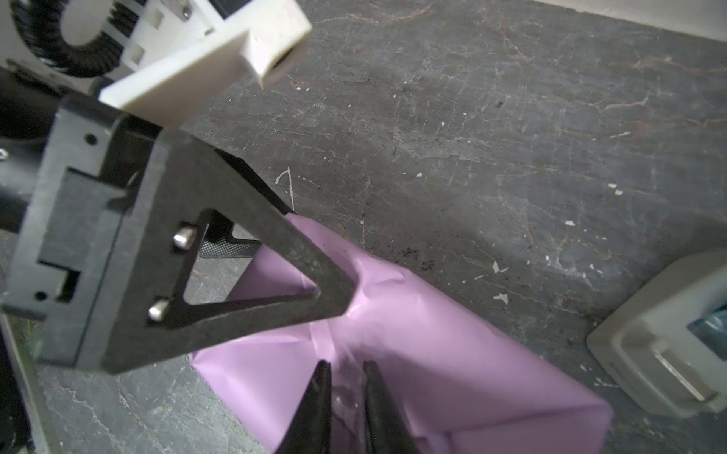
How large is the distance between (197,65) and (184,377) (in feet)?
0.830

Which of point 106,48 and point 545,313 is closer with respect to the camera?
point 106,48

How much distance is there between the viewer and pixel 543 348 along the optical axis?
195mm

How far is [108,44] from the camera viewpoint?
0.099 metres

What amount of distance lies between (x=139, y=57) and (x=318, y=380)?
5.44 inches

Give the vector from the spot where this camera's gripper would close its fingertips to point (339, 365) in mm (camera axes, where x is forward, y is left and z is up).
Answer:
(1, 2, 2)

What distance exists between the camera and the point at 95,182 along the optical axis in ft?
0.231

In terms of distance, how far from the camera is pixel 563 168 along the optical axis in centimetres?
24.4

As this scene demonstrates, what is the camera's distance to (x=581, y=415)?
76 millimetres

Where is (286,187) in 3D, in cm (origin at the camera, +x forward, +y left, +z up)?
(29.9, 7.3, 4.4)

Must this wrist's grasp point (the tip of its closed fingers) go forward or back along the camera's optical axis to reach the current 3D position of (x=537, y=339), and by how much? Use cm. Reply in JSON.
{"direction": "forward", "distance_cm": 10.3}

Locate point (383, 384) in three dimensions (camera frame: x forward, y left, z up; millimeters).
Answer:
(78, -11, -45)

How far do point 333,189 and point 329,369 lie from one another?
215 millimetres

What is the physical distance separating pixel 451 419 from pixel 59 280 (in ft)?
0.399

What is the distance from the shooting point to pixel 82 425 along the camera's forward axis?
0.784ft

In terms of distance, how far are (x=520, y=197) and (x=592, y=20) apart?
25.0 cm

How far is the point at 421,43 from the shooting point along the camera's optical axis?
0.347 m

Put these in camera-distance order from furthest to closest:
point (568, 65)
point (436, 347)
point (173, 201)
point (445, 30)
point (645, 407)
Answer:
point (445, 30)
point (568, 65)
point (645, 407)
point (436, 347)
point (173, 201)

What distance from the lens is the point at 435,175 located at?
26.8 centimetres

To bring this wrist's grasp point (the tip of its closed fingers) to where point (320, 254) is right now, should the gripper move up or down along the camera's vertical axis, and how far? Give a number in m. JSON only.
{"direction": "up", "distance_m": 0.041}

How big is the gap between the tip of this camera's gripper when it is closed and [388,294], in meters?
0.031

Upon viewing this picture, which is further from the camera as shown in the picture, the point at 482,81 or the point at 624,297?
the point at 482,81

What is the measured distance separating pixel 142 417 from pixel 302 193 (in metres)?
0.247

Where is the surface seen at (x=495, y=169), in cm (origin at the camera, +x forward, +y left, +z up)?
(25.8, -14.9, 5.5)

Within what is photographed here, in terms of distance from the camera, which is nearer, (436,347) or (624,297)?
(436,347)

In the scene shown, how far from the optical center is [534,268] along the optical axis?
21.7cm

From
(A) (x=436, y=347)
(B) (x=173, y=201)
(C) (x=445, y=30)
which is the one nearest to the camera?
(B) (x=173, y=201)
